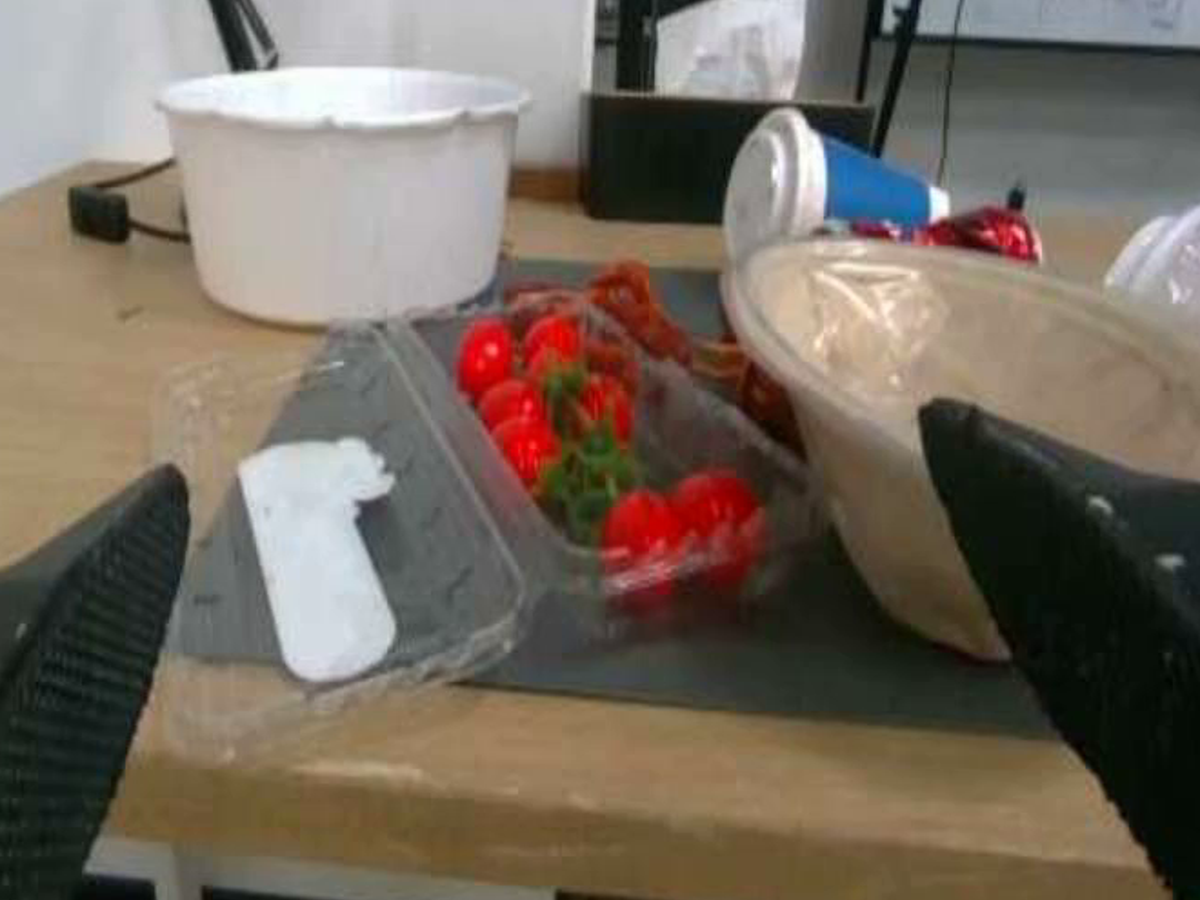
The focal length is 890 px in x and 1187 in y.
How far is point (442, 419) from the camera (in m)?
0.333
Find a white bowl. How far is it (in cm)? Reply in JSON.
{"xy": [344, 188], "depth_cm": 46.5}
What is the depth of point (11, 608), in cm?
8.3
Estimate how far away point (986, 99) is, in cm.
281.0
